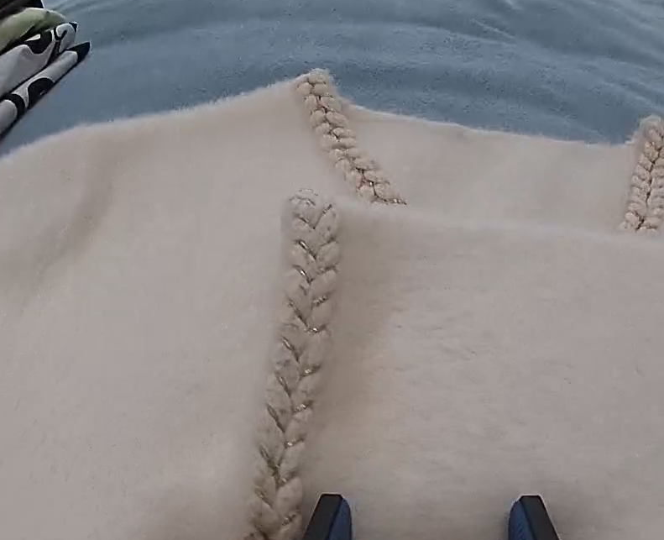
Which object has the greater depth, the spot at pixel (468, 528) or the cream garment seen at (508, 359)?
The cream garment seen at (508, 359).

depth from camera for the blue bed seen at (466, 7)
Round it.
15 inches.

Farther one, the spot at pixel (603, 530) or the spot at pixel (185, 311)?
The spot at pixel (185, 311).

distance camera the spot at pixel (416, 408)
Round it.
5 inches.

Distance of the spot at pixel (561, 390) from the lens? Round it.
5 inches.

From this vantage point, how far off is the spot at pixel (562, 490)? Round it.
4 inches.

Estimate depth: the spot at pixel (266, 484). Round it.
5 inches.

